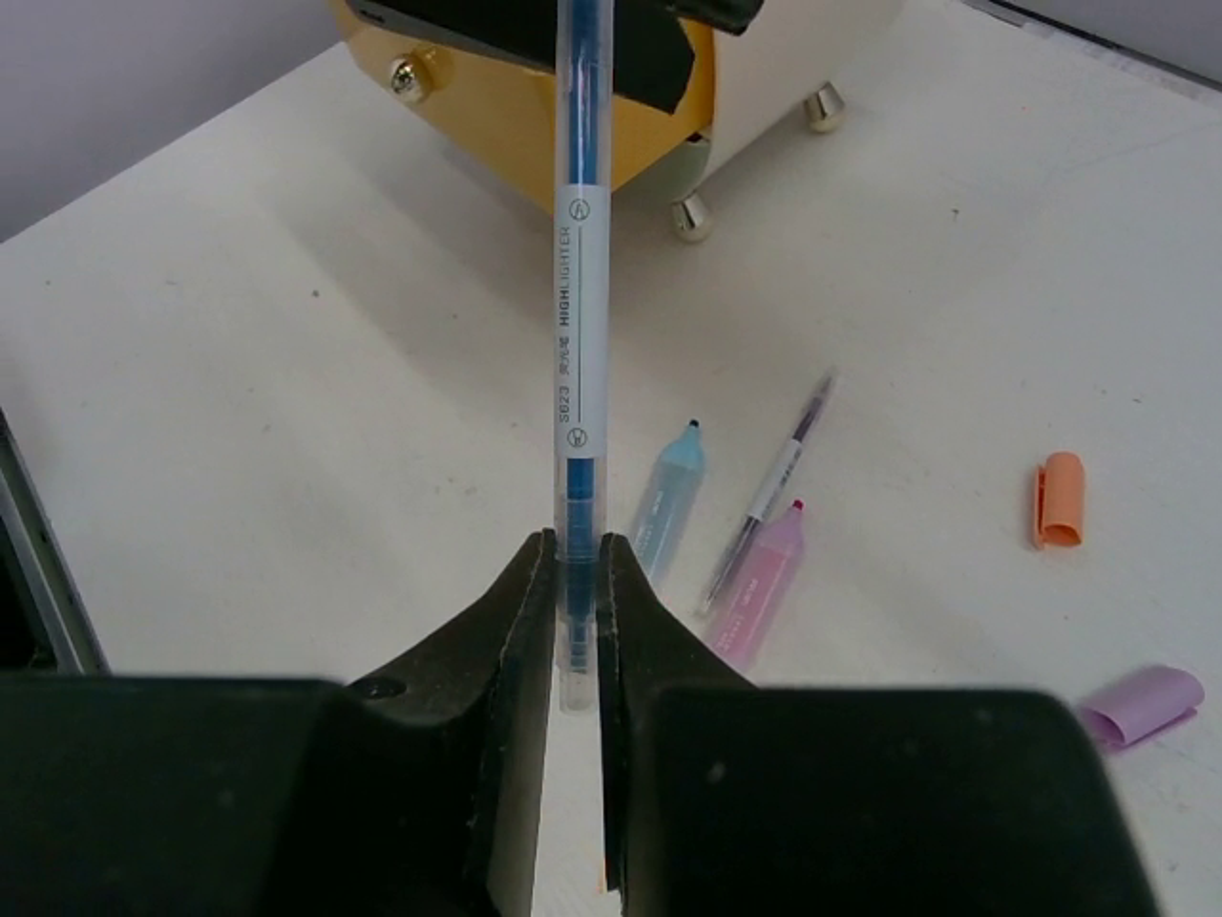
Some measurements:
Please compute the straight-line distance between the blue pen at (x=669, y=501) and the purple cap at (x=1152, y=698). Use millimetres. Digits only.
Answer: 215
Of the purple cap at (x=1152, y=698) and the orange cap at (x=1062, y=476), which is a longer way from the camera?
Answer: orange cap
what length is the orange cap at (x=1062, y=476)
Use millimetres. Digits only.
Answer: 42
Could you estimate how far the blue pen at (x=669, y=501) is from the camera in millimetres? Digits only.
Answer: 374
